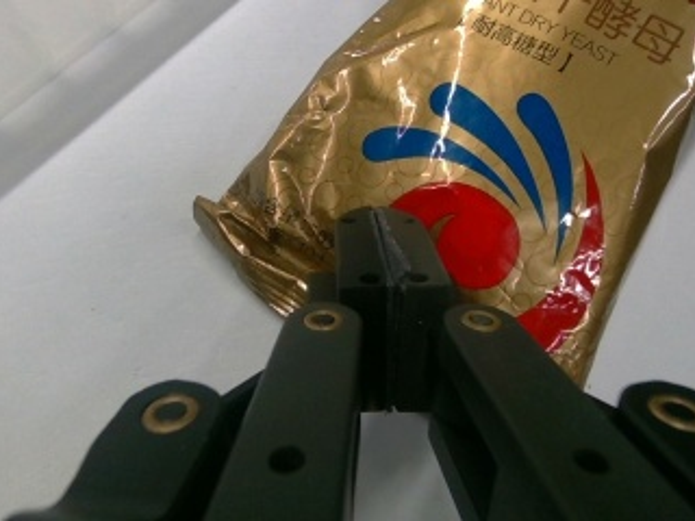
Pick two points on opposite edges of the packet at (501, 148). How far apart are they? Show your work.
Physical span ≈ 7.9 cm
Edges: (323, 63), (647, 217)
Span in pixels = sqrt((647 - 323)^2 + (217 - 63)^2) = 359 px
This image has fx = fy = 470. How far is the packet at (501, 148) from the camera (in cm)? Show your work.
Distance = focal length * physical span / span in pixels = 470 * 7.9 / 359 = 10.3 cm
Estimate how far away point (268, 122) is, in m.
0.138
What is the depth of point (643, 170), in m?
0.098
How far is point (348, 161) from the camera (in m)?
0.103
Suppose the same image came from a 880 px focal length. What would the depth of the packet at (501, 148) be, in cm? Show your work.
Distance = focal length * physical span / span in pixels = 880 * 7.9 / 359 = 19.4 cm
